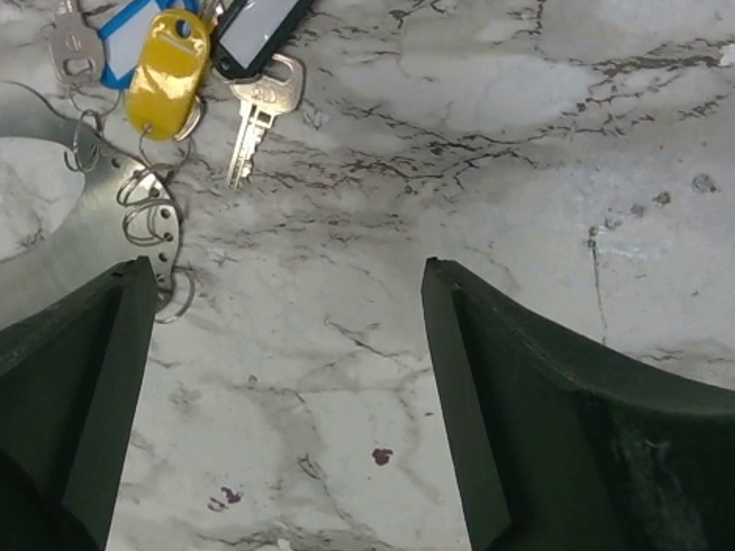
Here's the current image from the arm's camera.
Operator: With the picture turned half a revolution, where would the gripper lie relative to the yellow key located at (x=171, y=69), left or right?
Robot: Left
Operator: If this photo were mirrored left to right, would the yellow key located at (x=171, y=69) end up on the right half?
Robot: Yes
